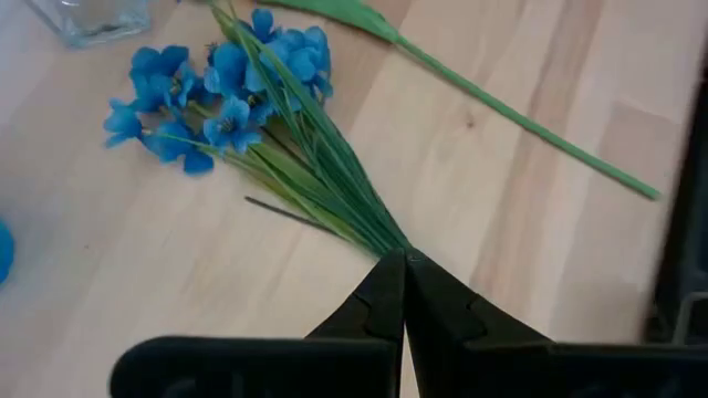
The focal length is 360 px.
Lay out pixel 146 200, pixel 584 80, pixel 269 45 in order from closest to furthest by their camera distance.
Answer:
pixel 269 45
pixel 146 200
pixel 584 80

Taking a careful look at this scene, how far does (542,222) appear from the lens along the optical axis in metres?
0.20

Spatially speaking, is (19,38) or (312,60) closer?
(312,60)

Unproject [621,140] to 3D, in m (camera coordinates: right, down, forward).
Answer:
(0.162, -0.038, 0.218)

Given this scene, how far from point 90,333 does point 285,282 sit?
0.341 feet

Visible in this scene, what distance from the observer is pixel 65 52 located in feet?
0.74

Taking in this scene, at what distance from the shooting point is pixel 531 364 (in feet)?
0.12

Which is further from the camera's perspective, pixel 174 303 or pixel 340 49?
pixel 340 49

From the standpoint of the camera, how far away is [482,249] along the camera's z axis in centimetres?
20.0

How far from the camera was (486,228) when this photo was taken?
0.664 feet

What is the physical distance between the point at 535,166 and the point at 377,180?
9.5 centimetres

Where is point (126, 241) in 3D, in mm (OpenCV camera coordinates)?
(-128, 22, 197)

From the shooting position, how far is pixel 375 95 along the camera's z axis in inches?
8.69

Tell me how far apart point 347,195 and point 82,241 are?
0.15 meters

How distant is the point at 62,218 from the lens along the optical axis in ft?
0.65

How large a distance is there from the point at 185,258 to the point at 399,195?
0.406 feet

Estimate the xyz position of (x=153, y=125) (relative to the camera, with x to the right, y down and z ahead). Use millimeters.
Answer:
(-118, -44, 205)

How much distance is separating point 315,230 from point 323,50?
3.91 inches

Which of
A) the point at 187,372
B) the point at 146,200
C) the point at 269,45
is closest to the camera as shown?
the point at 187,372

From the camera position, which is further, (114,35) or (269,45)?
(114,35)

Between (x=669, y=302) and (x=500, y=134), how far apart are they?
0.13 metres

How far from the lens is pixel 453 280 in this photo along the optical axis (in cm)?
8.1

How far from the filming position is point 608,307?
0.19 m
